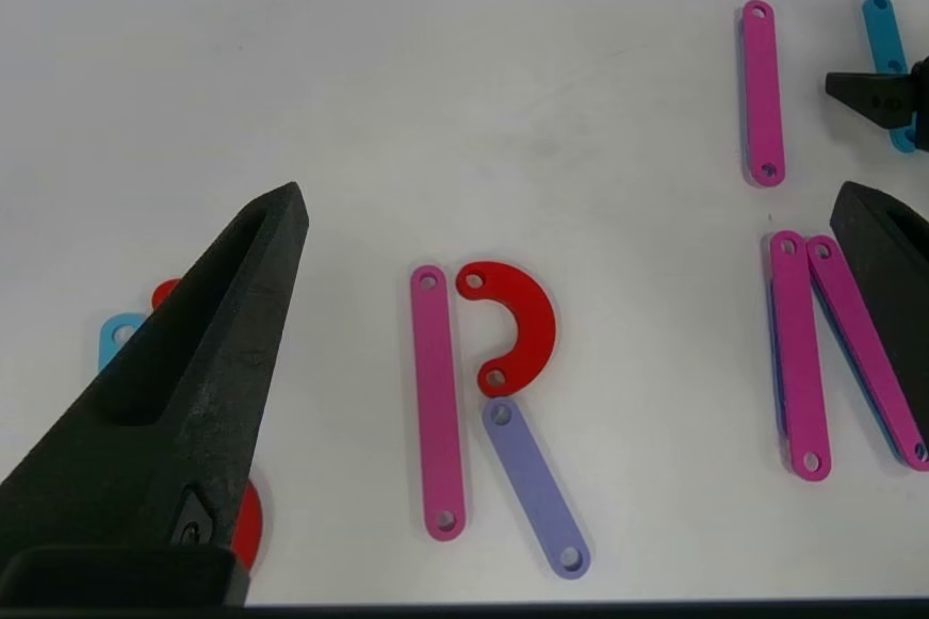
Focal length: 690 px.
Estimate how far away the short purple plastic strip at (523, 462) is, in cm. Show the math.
Physical size ≈ 8.7 cm
Edges: (494, 400), (578, 577)
Size in the image = √((578 - 494)² + (577 - 400)²) = 196 px
Distance from the camera = focal length · physical size / size in the image = 690 · 8.7 / 196 = 30.6 cm
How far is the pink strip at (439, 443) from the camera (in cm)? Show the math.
Physical size ≈ 12.9 cm
Edges: (429, 265), (446, 541)
Size in the image = √((446 - 429)² + (541 - 265)²) = 277 px
Distance from the camera = focal length · physical size / size in the image = 690 · 12.9 / 277 = 32.1 cm
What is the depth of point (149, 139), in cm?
36.6
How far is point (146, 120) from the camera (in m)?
0.369
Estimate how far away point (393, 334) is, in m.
0.342
